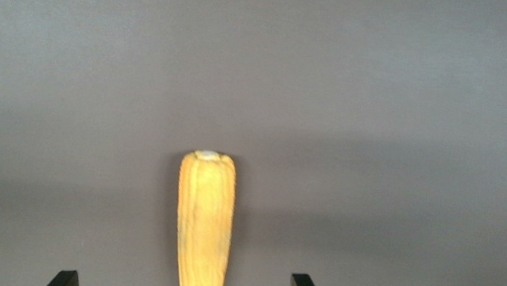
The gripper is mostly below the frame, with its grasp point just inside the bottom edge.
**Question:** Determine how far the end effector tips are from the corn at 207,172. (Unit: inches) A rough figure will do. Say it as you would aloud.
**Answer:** Six inches

